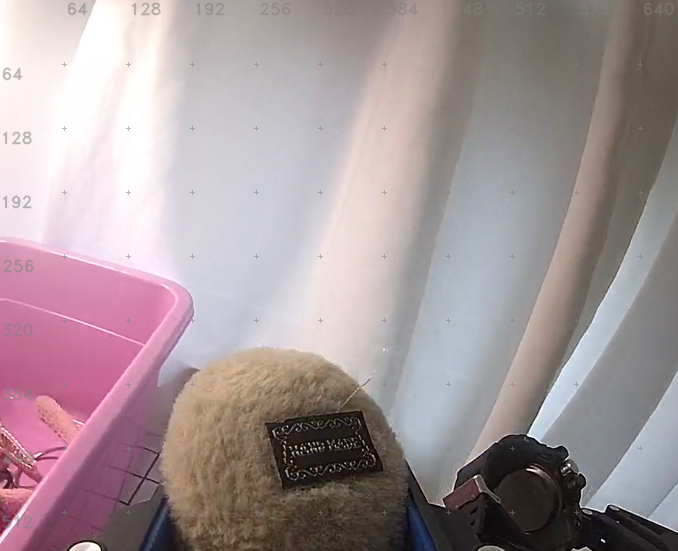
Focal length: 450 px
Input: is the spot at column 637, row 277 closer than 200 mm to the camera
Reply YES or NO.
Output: NO
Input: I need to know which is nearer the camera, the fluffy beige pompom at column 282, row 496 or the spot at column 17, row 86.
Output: fluffy beige pompom at column 282, row 496
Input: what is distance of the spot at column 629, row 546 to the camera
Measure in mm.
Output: 153
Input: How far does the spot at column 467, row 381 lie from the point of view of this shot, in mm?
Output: 370
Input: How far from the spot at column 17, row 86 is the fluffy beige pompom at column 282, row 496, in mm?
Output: 416
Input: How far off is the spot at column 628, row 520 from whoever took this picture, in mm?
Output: 172
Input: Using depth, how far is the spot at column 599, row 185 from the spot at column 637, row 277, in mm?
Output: 118
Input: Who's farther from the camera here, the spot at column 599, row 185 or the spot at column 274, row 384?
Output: spot at column 599, row 185
